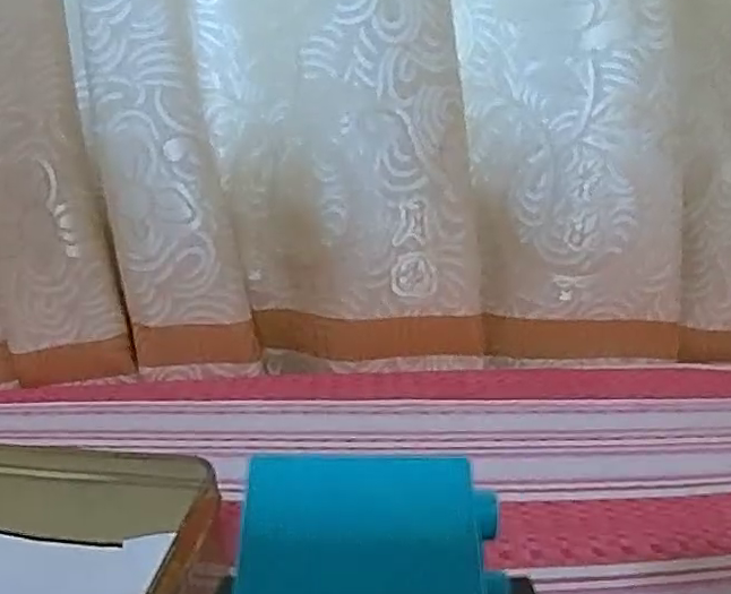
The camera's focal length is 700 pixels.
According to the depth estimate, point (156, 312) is 18.1 inches from the camera.
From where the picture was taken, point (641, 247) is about 18.2 inches away.
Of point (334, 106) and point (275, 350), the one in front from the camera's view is point (334, 106).
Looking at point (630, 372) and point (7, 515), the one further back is point (630, 372).
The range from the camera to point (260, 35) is 17.2 inches.
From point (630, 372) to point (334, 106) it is 10.8 inches.
